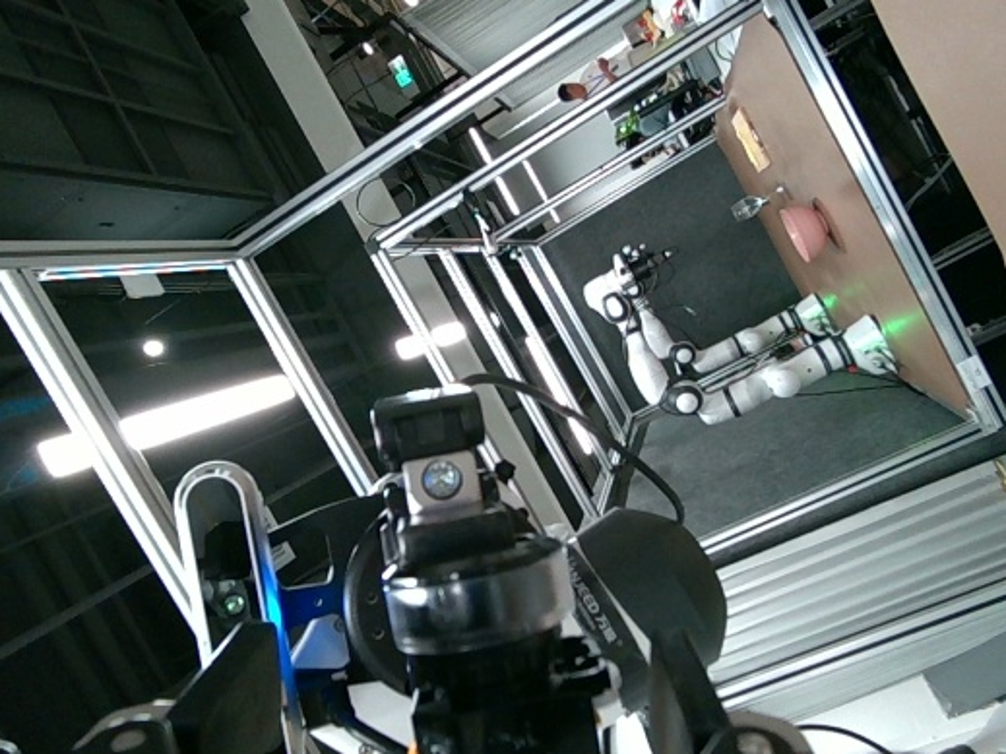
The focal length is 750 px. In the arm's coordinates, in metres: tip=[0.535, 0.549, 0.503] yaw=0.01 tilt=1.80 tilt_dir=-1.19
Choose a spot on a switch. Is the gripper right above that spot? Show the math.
Switch: at (504, 737)
Where the gripper would land: right of the picture
Gap right in the picture ≈ 0.026 m (measured parallel to the ground, though from here the point appears left of the landing spot)
Gap up in the picture ≈ 0.003 m
Picture right, in the arm's axes = (cos(yaw), sin(yaw)) = (cos(0.01), sin(0.01)) = (1.000, 0.010)
Picture up, in the arm's axes = (-sin(yaw), cos(yaw)) = (-0.010, 1.000)
Move = gap right × picture right + gap up × picture up = 0.026 × (1.000, 0.010) + 0.003 × (-0.010, 1.000) = (0.026, 0.003) m
Goal = tip + move = (0.535, 0.549) + (0.026, 0.003) = (0.561, 0.552) m
Length of the move = √(0.026² + 0.003²) = 0.026 m
Lined up (within 0.02 m)? 0.026 ≥ 0.02, so no
